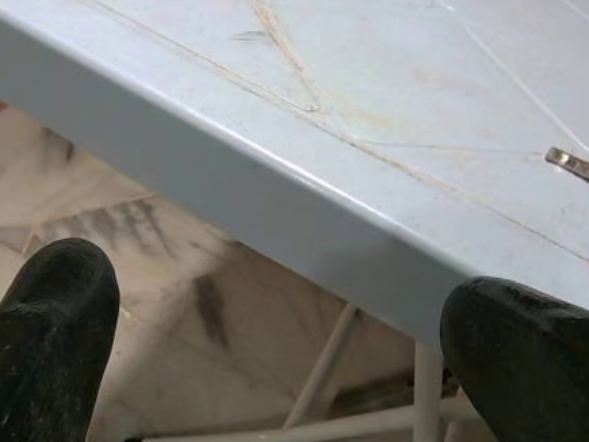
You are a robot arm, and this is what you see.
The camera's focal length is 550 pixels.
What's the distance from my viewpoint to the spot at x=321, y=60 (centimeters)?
It's 24.6 centimeters away.
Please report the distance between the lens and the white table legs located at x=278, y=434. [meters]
Approximately 0.750 meters.
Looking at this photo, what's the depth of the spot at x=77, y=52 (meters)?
Around 0.202 meters.
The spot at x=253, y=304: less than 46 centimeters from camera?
no
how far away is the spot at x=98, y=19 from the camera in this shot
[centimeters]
Close to 22.1 centimeters.
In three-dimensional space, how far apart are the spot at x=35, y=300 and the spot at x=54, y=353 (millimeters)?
Just about 11 millimeters.
